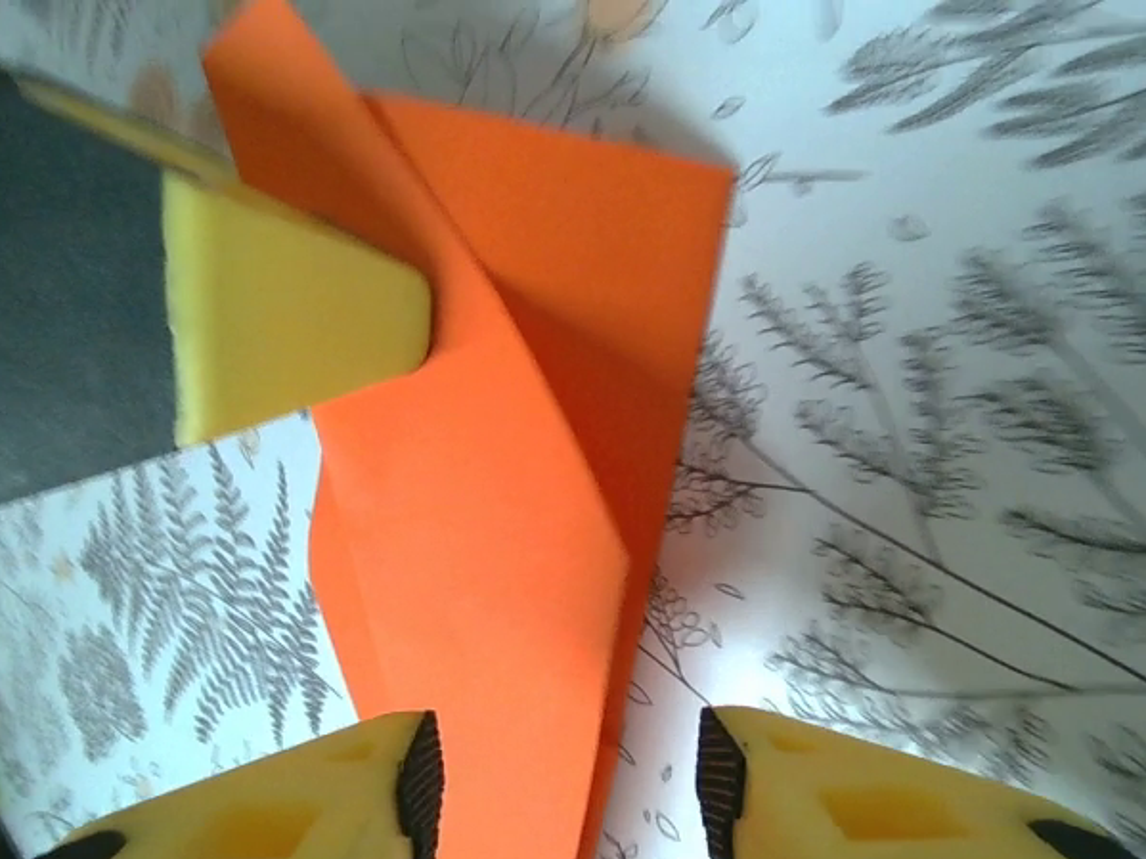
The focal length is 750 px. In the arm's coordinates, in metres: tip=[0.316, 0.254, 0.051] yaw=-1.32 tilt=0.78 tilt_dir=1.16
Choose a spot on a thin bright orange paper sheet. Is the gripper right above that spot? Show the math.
Thin bright orange paper sheet: at (494, 483)
Where the gripper would land: (714, 672)
Gap right in the picture ≈ -0.028 m
Gap up in the picture ≈ 0.032 m
Picture right, in the arm's axes = (cos(yaw), sin(yaw)) = (cos(-1.32), sin(-1.32)) = (0.248, -0.969)
Picture up, in the arm's axes = (-sin(yaw), cos(yaw)) = (0.969, 0.248)
Move = gap right * picture right + gap up * picture up = -0.028 * (0.248, -0.969) + 0.032 * (0.969, 0.248) = (0.024, 0.035) m
New position = tip + move = (0.316, 0.254) + (0.024, 0.035) = (0.340, 0.289) m
Distance to move = sqrt(0.024^2 + 0.035^2) = 0.042 m
Lined up (within 0.02 m)? 0.042 >= 0.02, so no
